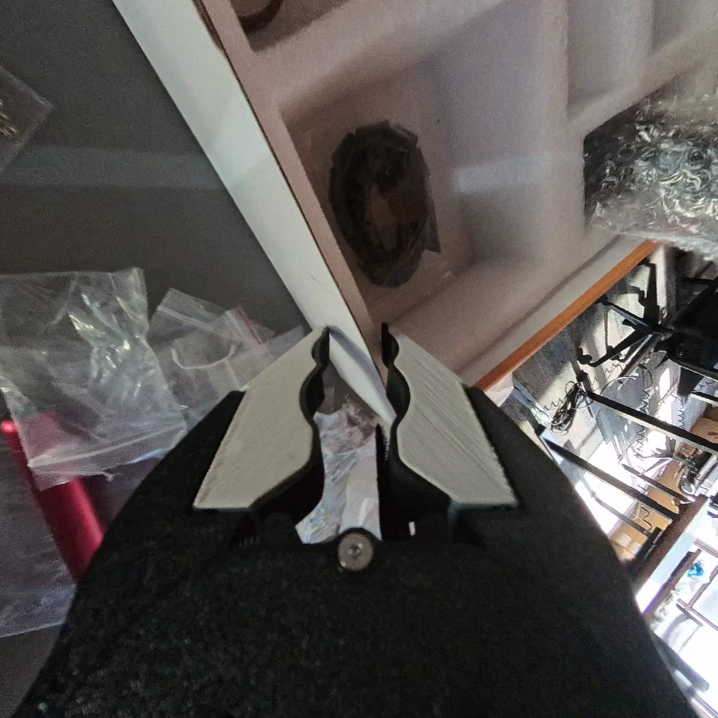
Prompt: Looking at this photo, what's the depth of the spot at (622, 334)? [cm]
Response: 198.5 centimeters.

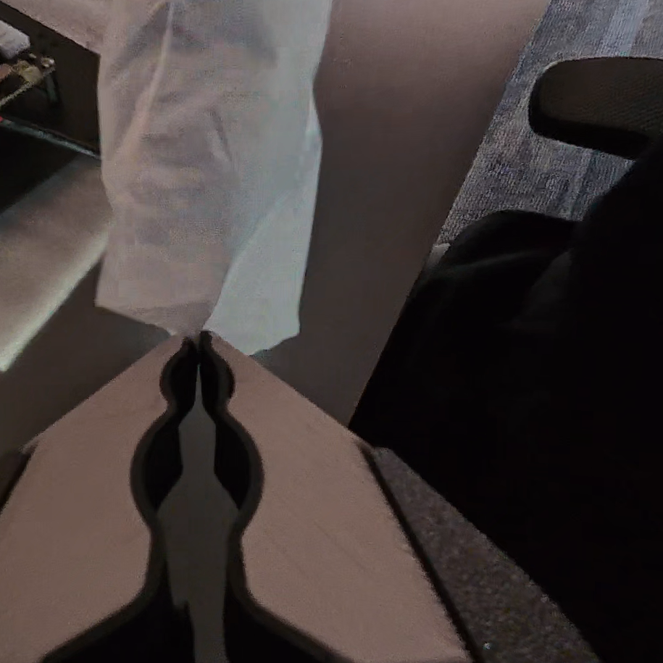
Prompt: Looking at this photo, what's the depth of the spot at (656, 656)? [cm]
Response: 20.1 centimeters.

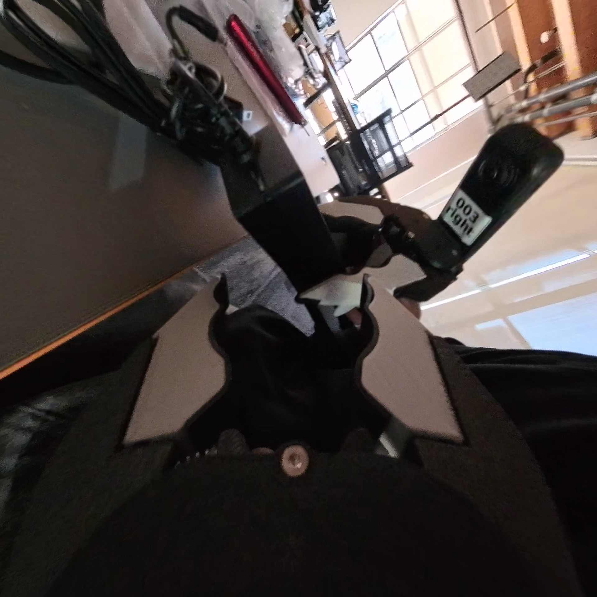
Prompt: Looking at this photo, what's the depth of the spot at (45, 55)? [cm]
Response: 10.1 centimeters.

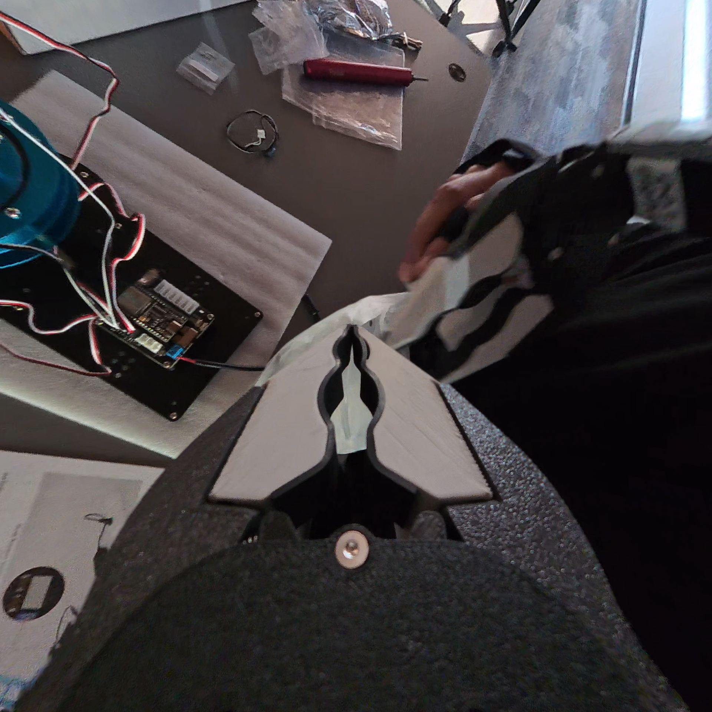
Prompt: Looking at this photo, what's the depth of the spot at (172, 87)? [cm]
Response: 33.5 centimeters.

